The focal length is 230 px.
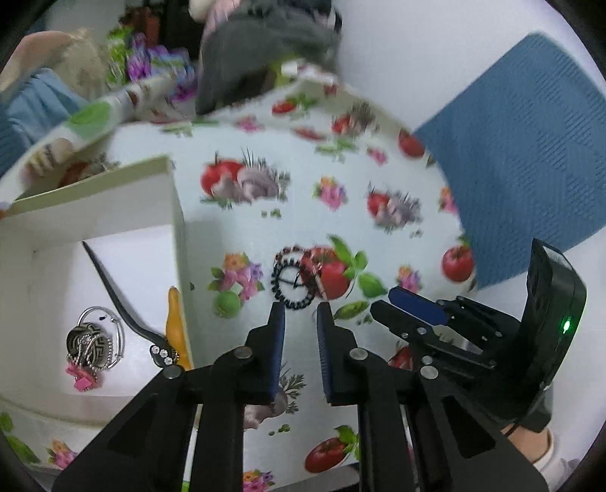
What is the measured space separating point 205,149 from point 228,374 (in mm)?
291

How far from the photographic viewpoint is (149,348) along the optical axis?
168 mm

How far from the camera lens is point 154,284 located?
199mm

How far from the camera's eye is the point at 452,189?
361 mm

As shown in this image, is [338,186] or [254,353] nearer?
[254,353]

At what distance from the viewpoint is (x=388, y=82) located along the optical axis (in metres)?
0.510

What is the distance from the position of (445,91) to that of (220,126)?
49.2cm

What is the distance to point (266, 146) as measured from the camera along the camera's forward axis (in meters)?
0.311

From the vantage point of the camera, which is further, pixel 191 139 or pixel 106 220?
pixel 191 139

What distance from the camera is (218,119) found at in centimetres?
54.5

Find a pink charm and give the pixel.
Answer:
(81, 378)

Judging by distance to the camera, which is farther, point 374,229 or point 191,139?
point 374,229

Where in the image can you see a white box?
(178,227)

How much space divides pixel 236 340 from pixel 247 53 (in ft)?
2.145

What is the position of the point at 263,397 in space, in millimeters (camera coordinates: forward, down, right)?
(65, 49, -12)

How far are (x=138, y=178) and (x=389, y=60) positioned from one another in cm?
70.8

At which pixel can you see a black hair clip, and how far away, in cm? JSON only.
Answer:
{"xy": [113, 291], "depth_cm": 17.7}

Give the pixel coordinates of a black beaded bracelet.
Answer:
(294, 278)

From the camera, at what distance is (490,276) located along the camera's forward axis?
1.013 ft

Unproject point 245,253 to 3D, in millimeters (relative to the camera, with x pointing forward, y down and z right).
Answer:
(243, 4, -58)

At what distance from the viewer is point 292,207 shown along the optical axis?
0.949ft
